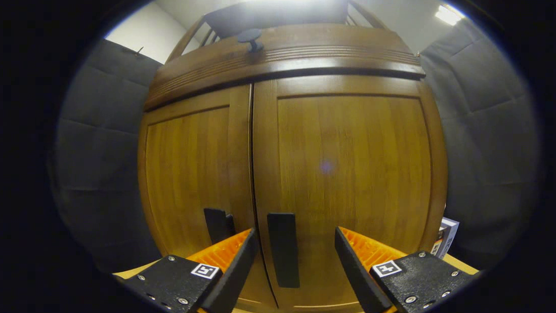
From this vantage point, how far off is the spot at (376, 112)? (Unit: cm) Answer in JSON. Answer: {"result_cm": 17.2}
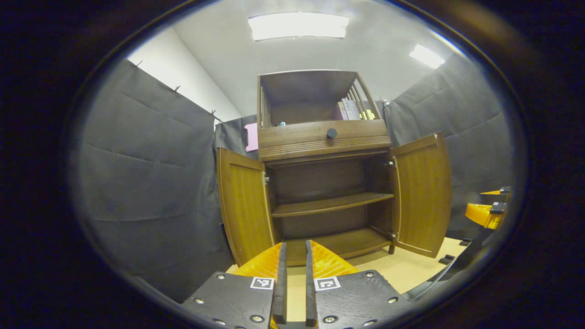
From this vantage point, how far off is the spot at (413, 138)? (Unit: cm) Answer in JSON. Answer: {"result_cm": 86.4}
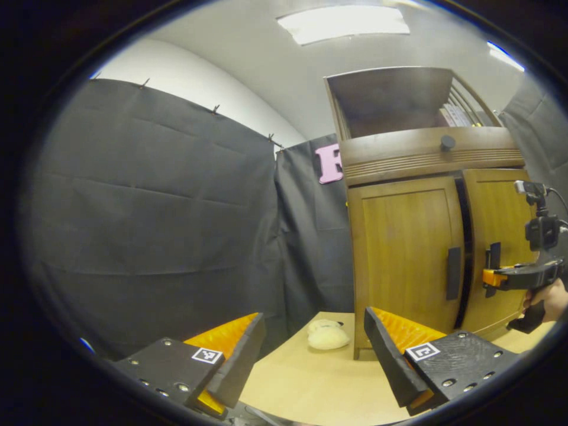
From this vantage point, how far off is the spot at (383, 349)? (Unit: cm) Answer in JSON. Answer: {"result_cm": 6.4}
